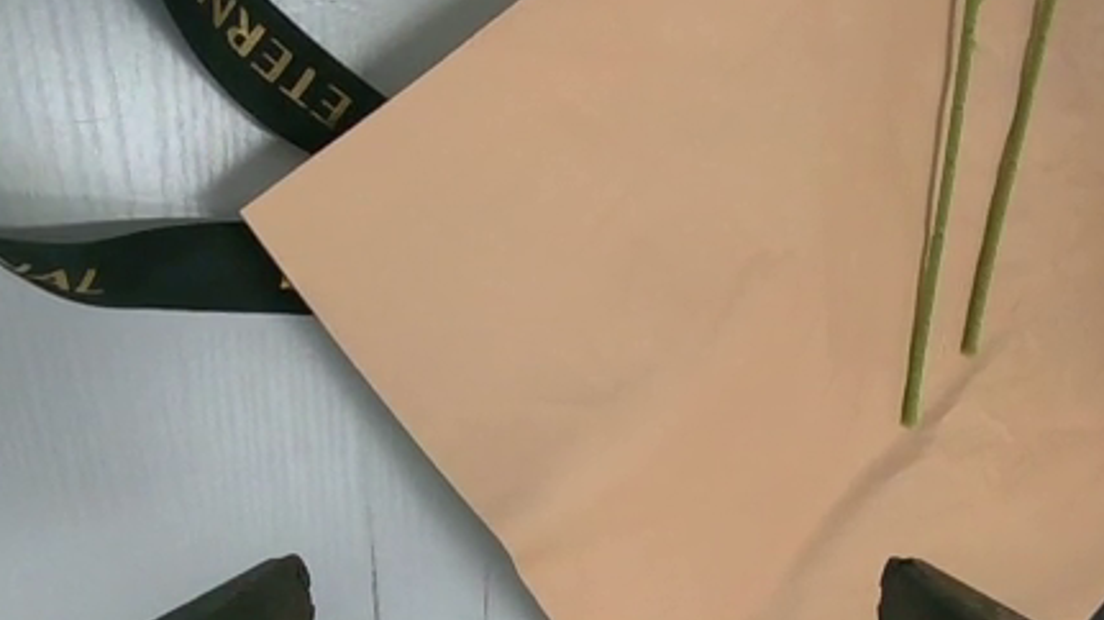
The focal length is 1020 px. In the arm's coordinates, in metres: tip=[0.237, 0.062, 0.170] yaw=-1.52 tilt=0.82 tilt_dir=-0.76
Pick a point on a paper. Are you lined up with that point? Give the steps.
Paper: at (610, 257)
Spot straight below the gripper: (227, 363)
Offset right in the image ≈ 0.118 m
Offset up in the image ≈ 0.016 m
Image right, in the arm's axes = (cos(yaw), sin(yaw)) = (cos(-1.52), sin(-1.52)) = (0.051, -0.999)
Image up, in the arm's axes = (-sin(yaw), cos(yaw)) = (0.999, 0.051)
Move = offset right × image right + offset up × image up = 0.118 × (0.051, -0.999) + 0.016 × (0.999, 0.051) = (0.022, -0.117) m
Target = tip + move = (0.237, 0.062) + (0.022, -0.117) = (0.259, -0.055) m
Distance to move = √(0.022² + (-0.117)²) = 0.119 m
Lined up (within 0.02 m)? 0.119 ≥ 0.02, so no
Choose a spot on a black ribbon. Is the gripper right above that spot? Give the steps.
Black ribbon: at (206, 265)
Spot straight below the gripper: (227, 363)
Offset right in the image ≈ -0.004 m
Offset up in the image ≈ 0.026 m
Image right, in the arm's axes = (cos(yaw), sin(yaw)) = (cos(-1.52), sin(-1.52)) = (0.051, -0.999)
Image up, in the arm's axes = (-sin(yaw), cos(yaw)) = (0.999, 0.051)
Move = offset right × image right + offset up × image up = -0.004 × (0.051, -0.999) + 0.026 × (0.999, 0.051) = (0.026, 0.005) m
Target = tip + move = (0.237, 0.062) + (0.026, 0.005) = (0.263, 0.067) m
Distance to move = √(0.026² + 0.005²) = 0.026 m
Lined up (within 0.02 m)? 0.026 ≥ 0.02, so no
